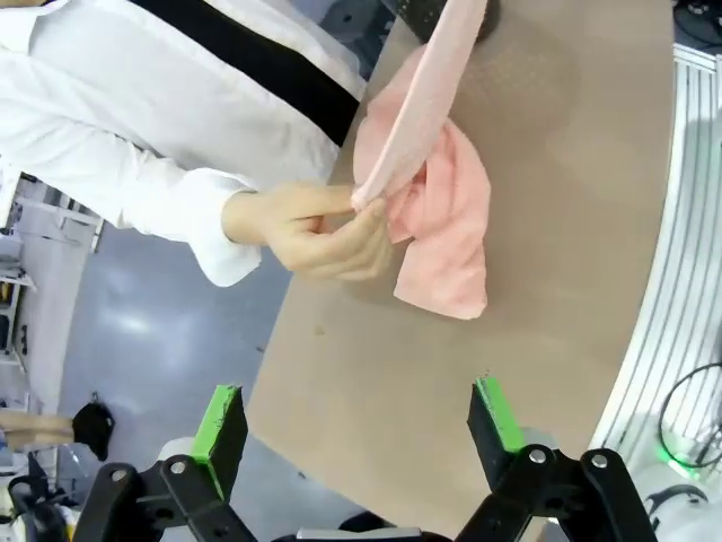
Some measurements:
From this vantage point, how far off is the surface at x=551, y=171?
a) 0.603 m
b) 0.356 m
a)

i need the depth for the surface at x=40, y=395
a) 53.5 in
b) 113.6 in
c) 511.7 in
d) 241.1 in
b)

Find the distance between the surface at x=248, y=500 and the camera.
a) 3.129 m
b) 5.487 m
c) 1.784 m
c)

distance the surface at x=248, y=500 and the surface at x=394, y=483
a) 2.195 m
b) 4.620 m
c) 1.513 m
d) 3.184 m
c)

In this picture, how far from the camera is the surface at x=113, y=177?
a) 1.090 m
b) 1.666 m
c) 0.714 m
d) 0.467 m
d)

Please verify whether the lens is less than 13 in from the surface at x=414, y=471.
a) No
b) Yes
a)

